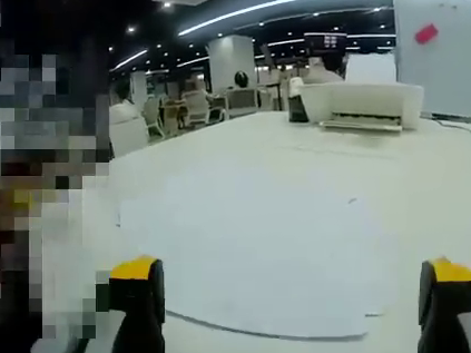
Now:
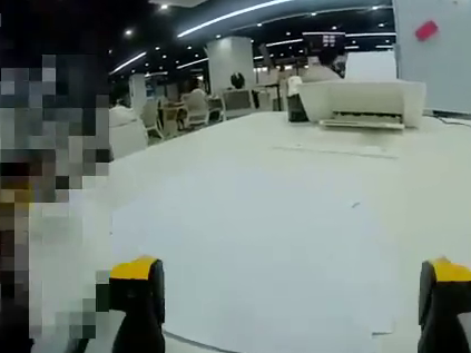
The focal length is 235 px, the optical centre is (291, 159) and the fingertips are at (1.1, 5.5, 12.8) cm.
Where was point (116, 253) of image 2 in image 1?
[117, 250]
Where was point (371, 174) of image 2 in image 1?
[368, 173]
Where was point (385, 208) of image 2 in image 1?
[381, 206]
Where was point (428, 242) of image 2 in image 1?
[426, 242]
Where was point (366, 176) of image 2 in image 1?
[364, 176]
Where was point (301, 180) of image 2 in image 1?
[301, 179]
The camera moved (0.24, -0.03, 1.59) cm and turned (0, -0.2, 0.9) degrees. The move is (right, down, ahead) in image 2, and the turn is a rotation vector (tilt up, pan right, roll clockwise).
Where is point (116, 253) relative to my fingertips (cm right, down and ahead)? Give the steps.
Same point in image 1: (117, 250)
Lens distortion: too large to triangulate
Estimated depth ≈ 19.6 cm
Right of the camera ≈ -20.0 cm
Down from the camera ≈ 10.7 cm
Offset = (right, down, depth) - fingertips = (-20.0, 10.7, 19.6) - (1.1, 5.5, 12.8) = (-21.1, 5.2, 6.8) cm
Is that point where the fingertips would close? no
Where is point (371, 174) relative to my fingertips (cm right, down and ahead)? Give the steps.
Same point in image 1: (368, 173)
Lens distortion: small
With the camera's turn undone = (368, 173) rotated by (0, 0.2, -0.9) degrees = (369, 172)
Shift in x = 369 - 371 = -2 px, too small to triangulate
Estimated depth ≈ 36.6 cm
Right of the camera ≈ 13.0 cm
Down from the camera ≈ 2.4 cm
Offset = (right, down, depth) - fingertips = (13.0, 2.4, 36.6) - (1.1, 5.5, 12.8) = (11.9, -3.1, 23.8) cm
Is that point where the fingertips would close? no
